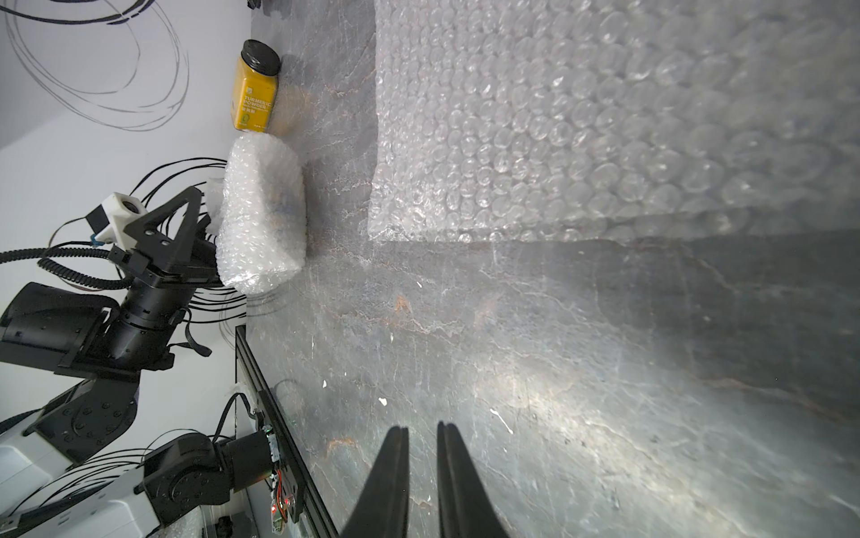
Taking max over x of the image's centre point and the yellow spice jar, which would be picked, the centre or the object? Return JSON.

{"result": "the centre"}

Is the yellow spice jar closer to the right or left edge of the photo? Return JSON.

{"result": "left"}

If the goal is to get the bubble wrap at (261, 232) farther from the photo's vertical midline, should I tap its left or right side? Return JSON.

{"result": "right"}

